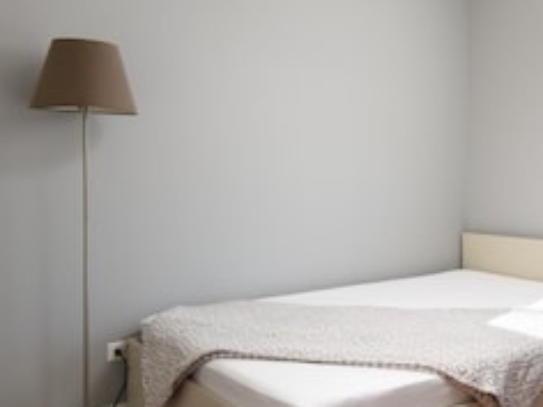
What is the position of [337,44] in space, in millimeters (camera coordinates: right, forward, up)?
(387, 3547, 890)

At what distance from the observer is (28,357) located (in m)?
2.89

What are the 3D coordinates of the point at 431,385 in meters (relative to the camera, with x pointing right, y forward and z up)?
(0.51, 1.95, -0.57)

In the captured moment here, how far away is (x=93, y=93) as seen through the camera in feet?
8.28

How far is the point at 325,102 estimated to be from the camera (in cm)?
352

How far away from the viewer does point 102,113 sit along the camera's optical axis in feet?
9.53

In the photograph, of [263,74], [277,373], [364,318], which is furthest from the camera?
[263,74]

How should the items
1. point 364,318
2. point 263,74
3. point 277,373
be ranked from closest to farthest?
1. point 277,373
2. point 364,318
3. point 263,74

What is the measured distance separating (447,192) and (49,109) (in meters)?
2.38

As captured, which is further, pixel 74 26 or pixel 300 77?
pixel 300 77

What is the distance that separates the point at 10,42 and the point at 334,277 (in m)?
1.92

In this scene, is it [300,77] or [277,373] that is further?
[300,77]

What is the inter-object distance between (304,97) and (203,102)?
1.89ft

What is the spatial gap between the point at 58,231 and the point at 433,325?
1629mm

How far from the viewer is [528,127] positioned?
11.7 ft

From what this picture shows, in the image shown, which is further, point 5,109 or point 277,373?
point 5,109

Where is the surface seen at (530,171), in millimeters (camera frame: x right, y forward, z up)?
(1535, 3564, 191)

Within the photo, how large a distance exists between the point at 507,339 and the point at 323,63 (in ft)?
6.18

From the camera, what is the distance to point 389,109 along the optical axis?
3.73 m

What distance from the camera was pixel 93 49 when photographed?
257 centimetres

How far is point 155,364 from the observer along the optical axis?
2.57 m

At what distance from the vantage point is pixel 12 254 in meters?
2.85

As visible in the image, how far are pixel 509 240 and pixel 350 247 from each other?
95 centimetres
